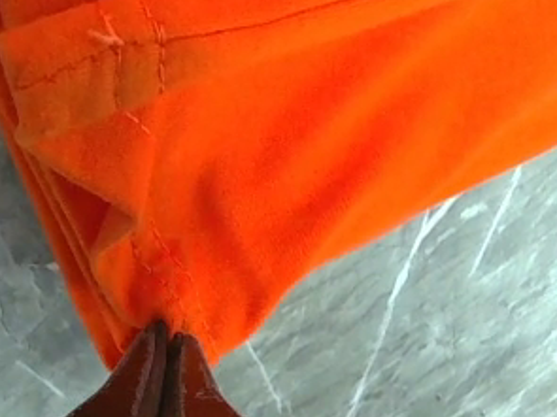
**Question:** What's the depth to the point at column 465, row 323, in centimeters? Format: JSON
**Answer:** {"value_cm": 25.6}

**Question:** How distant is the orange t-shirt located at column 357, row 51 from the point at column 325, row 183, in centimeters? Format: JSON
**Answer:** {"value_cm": 2.8}

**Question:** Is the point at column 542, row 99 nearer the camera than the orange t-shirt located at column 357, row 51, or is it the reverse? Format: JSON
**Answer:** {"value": "orange t-shirt located at column 357, row 51"}

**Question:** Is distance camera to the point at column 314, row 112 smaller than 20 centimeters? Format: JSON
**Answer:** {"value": true}

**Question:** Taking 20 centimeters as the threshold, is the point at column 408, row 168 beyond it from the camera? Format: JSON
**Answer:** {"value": false}

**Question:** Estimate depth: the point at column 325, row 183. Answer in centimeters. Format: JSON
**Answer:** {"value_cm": 16.0}

